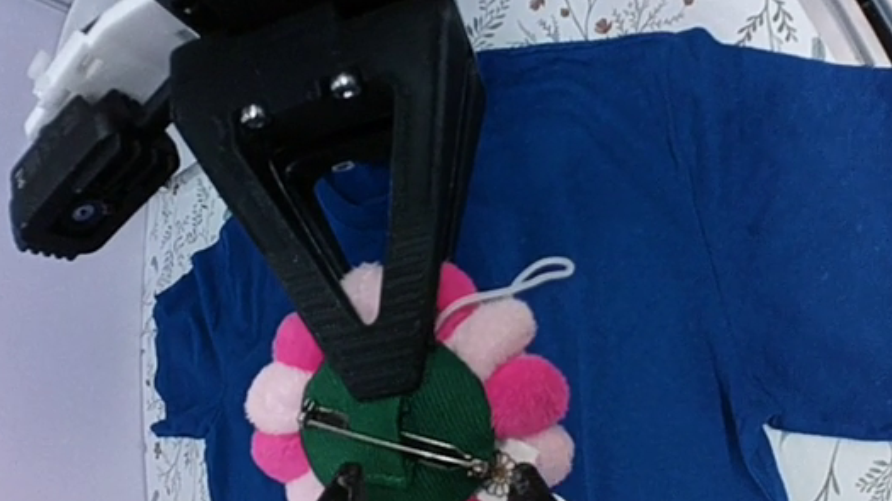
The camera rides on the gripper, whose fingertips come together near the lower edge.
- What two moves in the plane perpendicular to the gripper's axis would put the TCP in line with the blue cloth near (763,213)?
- right by 15.9 cm; down by 2.9 cm
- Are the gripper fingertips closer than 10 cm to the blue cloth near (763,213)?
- no
